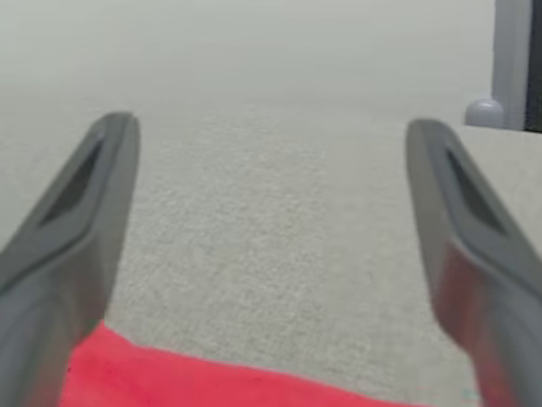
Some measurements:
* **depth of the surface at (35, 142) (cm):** 44.3
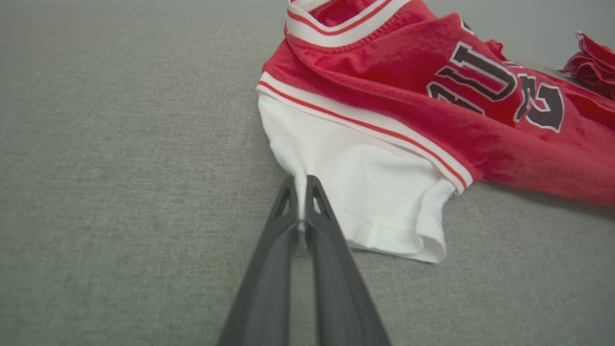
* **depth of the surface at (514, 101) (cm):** 16.1
